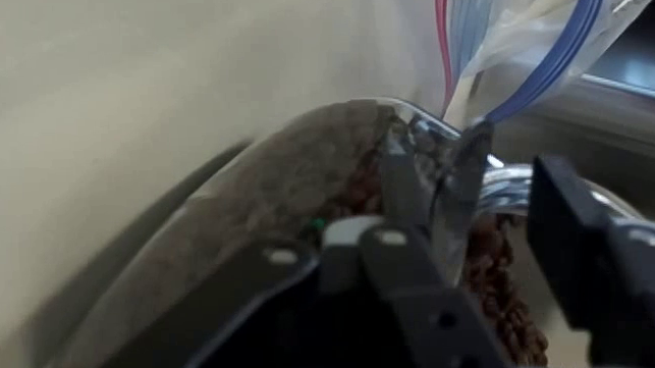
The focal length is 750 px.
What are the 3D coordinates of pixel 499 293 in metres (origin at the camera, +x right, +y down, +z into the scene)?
(0.067, 0.042, 0.292)

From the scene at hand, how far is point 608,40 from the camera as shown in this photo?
0.345m

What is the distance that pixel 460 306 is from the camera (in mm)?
101

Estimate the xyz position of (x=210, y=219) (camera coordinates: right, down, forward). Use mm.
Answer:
(-35, 10, 227)

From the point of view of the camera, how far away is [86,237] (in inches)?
9.51

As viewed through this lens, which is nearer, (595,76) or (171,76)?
(171,76)

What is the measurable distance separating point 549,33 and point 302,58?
0.111m

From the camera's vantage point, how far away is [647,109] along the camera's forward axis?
1.520ft

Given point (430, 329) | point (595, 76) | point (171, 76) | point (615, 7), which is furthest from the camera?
point (595, 76)

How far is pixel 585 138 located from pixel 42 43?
37.1cm

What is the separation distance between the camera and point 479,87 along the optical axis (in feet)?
1.166

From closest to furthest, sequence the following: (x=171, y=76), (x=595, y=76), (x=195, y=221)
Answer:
(x=195, y=221) → (x=171, y=76) → (x=595, y=76)

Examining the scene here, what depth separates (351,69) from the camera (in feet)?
1.148

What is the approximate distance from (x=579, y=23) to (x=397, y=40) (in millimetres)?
93

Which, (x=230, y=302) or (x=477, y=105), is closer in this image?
(x=230, y=302)

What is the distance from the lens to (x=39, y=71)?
207 millimetres

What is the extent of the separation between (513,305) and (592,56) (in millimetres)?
128

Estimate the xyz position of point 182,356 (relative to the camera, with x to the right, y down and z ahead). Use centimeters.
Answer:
(-1.8, 2.2, 9.8)

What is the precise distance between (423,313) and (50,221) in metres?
0.160

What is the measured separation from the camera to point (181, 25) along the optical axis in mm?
247

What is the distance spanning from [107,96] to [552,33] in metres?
0.197

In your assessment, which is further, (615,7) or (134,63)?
(615,7)

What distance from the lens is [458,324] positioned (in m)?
0.097
